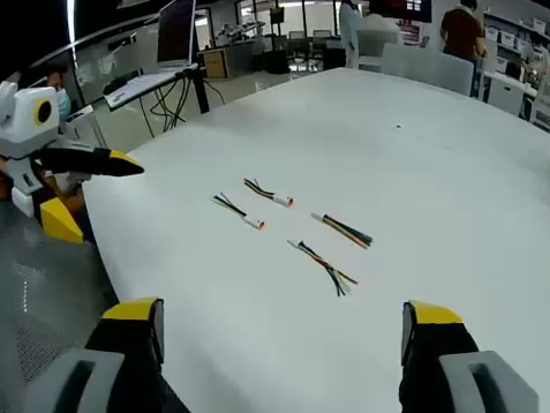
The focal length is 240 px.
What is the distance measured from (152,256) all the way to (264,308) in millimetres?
163

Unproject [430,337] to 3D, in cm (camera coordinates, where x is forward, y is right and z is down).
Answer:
(7.1, 6.1, 5.2)

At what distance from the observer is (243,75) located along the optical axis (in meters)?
4.479

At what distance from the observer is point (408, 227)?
269 mm

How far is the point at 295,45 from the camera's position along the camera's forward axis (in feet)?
14.347

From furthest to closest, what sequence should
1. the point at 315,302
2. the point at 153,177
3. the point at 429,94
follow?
the point at 429,94 → the point at 153,177 → the point at 315,302

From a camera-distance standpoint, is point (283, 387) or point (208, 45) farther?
point (208, 45)

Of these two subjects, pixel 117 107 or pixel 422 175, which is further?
pixel 117 107

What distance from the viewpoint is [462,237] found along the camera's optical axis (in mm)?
241

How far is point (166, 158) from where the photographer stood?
48.3 cm

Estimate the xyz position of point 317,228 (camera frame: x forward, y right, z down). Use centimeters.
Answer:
(28.9, 5.1, 2.7)

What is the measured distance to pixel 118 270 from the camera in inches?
10.43

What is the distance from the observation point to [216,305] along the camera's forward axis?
226 millimetres

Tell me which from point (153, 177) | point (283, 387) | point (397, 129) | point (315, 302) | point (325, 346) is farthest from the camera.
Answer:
point (397, 129)

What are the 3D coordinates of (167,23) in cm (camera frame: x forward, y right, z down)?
(59.9, -37.1, -62.3)

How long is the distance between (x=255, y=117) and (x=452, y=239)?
523mm

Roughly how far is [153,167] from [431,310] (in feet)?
1.668

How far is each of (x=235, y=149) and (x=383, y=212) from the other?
0.303 metres

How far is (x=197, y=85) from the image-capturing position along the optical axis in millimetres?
766

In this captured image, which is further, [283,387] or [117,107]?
[117,107]

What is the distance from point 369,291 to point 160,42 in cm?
97.0

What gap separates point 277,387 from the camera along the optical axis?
160mm

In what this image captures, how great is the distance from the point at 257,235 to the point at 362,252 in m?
0.124
